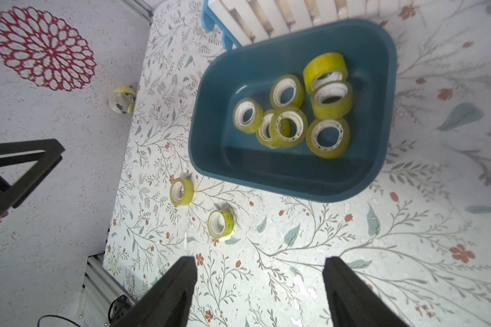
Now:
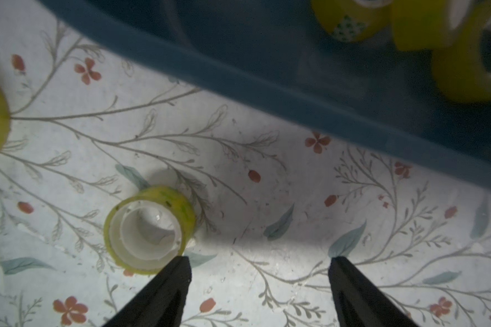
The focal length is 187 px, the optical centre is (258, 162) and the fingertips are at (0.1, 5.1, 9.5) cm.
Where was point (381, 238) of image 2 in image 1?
[309, 233]
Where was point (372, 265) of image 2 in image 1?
[308, 249]
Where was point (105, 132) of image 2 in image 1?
[212, 193]
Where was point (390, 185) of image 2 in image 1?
[307, 203]
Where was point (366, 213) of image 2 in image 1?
[298, 218]
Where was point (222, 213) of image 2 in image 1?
[241, 220]
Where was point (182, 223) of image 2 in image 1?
[225, 221]
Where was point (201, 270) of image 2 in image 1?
[235, 245]
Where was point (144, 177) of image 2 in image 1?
[220, 206]
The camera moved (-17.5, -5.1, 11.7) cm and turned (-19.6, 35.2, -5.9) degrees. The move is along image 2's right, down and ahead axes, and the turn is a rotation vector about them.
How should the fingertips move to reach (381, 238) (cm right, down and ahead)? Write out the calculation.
Same point in image 1: (309, 233)
Lens distortion: small
Corrected for the turn = (309, 233) rotated by (19.6, -35.2, 5.9) degrees = (185, 164)
Disparity in x = 185 - 381 = -196 px
Pixels from centre = 185 - 258 = -73 px
Depth = (focal length · move right - pixels from centre · move ahead) / disparity = (187 · (-17.5) - (-73) · 11.7) / (-196) = (-3272.5 - (-854.1)) / (-196) = -2418.4 / (-196) = 12.3 cm
Right of the camera ≈ 8.1 cm
Down from the camera ≈ 4.7 cm
From the fingertips = (right, down, depth) - fingertips = (8.1, 4.7, 12.3) - (0.1, 5.1, 9.5) = (8.0, -0.4, 2.8) cm
Between the fingers? no
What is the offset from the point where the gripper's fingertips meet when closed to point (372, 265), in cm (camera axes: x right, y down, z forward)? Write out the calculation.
Same point in image 1: (308, 249)
Lens distortion: small
Corrected for the turn = (308, 249) rotated by (19.6, -35.2, 5.9) degrees = (183, 178)
Disparity in x = 183 - 372 = -189 px
Pixels from centre = 183 - 258 = -75 px
Depth = (focal length · move right - pixels from centre · move ahead) / disparity = (187 · (-17.5) - (-75) · 11.7) / (-189) = (-3272.5 - (-877.5)) / (-189) = -2395 / (-189) = 12.7 cm
Right of the camera ≈ 7.8 cm
Down from the camera ≈ 6.6 cm
From the fingertips = (right, down, depth) - fingertips = (7.8, 6.6, 12.7) - (0.1, 5.1, 9.5) = (7.7, 1.5, 3.2) cm
Between the fingers? no
